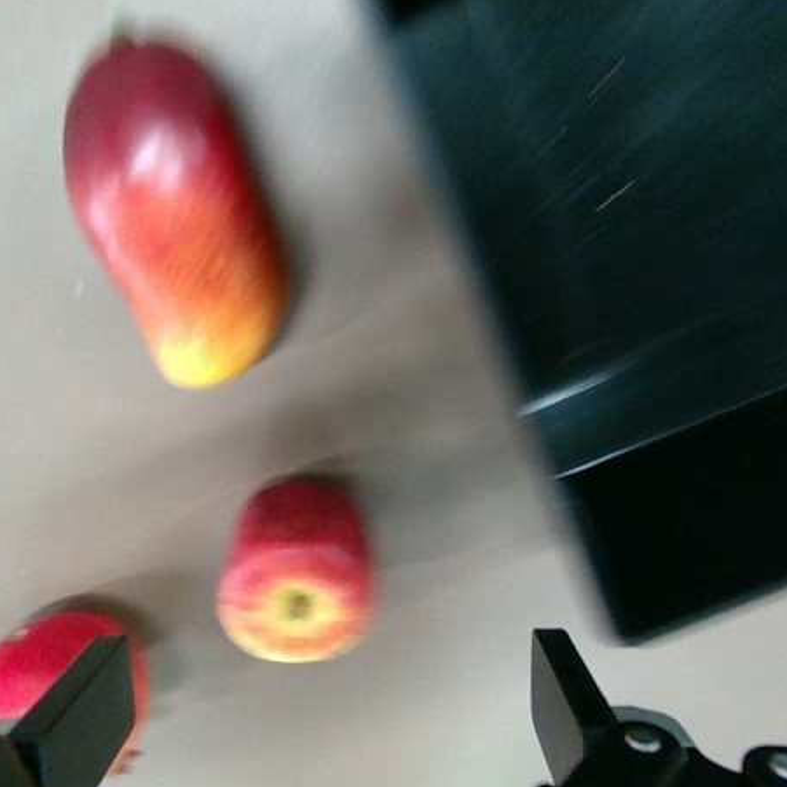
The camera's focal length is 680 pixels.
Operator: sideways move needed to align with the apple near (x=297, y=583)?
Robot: left by 2.2 cm
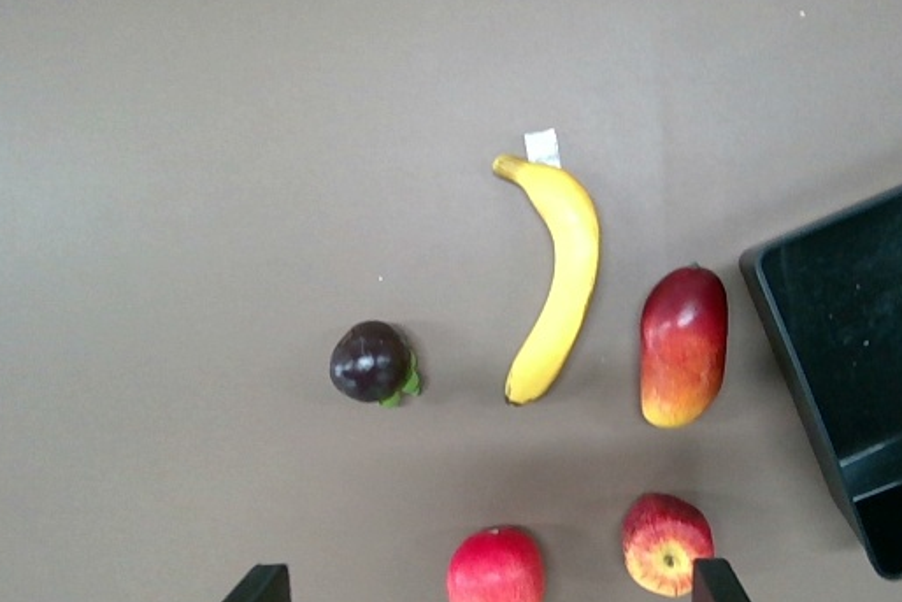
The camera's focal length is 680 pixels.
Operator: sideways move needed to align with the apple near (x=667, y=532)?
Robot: right by 10.4 cm
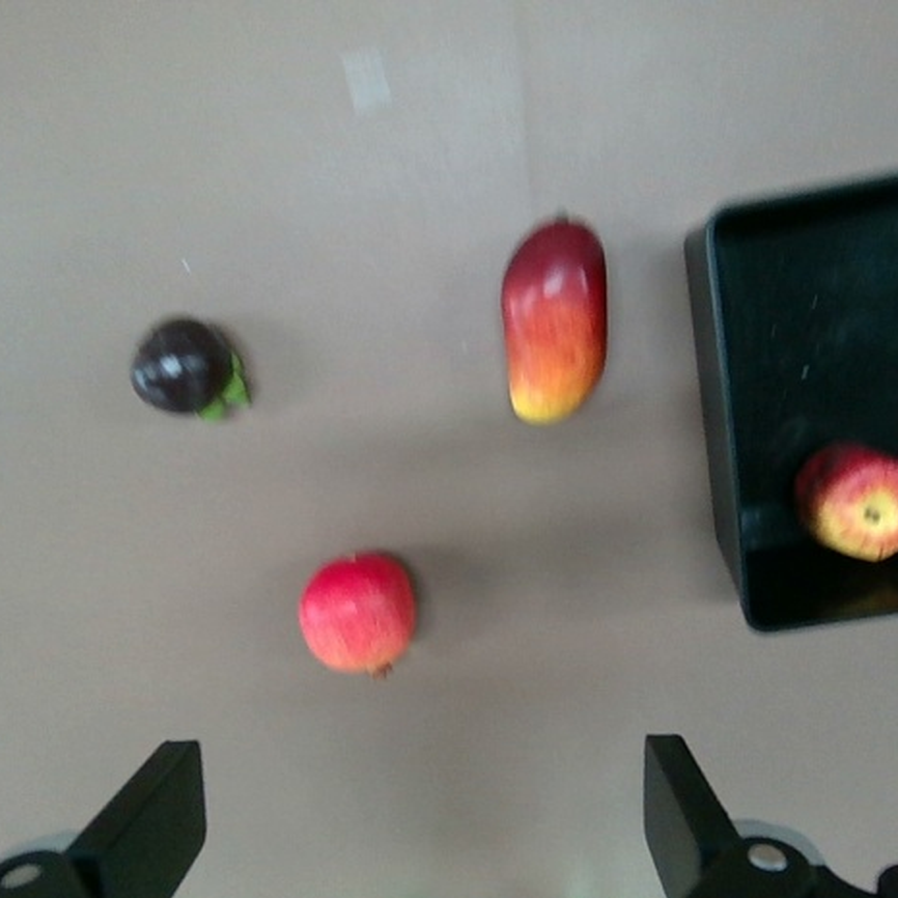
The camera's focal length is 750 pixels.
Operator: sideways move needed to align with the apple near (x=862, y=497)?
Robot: right by 24.0 cm
